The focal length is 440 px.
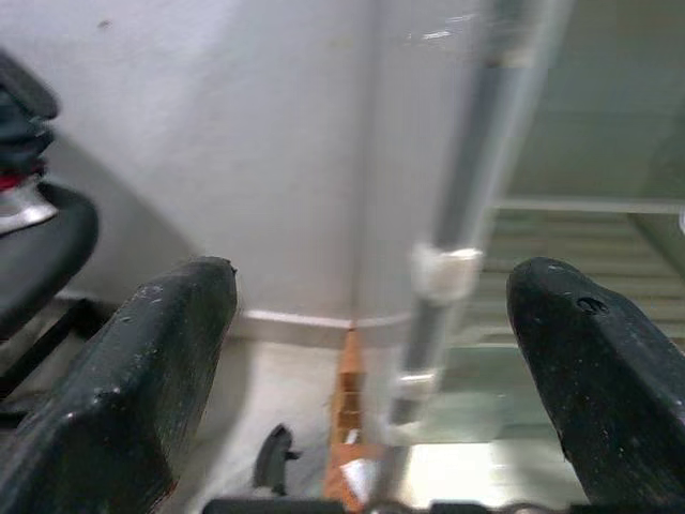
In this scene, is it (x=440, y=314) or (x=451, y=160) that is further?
(x=440, y=314)

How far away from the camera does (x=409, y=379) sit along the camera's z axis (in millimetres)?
339

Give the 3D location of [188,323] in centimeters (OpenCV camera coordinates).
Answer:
(-2.6, 1.1, 7.4)

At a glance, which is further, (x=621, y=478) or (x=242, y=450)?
(x=242, y=450)

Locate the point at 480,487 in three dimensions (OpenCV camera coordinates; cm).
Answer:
(17.3, 29.3, 55.2)

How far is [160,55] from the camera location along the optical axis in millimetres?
649

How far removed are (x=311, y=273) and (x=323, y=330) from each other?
0.493 ft

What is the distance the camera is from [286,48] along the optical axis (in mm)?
624

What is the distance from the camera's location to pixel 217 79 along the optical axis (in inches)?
26.11

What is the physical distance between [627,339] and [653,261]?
0.591 m

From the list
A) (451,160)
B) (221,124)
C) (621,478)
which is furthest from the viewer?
(221,124)

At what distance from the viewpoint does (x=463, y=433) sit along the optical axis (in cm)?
57.1

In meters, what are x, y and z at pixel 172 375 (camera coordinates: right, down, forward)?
(-0.027, 0.018, 0.068)

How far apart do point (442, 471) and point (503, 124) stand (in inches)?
19.65

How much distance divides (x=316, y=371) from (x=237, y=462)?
0.783 ft

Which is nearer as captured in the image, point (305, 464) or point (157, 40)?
point (157, 40)

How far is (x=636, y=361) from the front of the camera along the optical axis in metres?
0.062

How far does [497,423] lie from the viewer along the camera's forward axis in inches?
21.93

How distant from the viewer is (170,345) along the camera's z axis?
67 mm

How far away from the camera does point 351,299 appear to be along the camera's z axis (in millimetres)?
907

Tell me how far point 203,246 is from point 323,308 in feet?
0.901

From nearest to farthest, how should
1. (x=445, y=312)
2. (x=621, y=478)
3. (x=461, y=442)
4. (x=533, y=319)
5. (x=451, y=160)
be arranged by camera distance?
(x=621, y=478), (x=533, y=319), (x=451, y=160), (x=445, y=312), (x=461, y=442)

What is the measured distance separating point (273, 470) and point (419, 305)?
64.6 centimetres
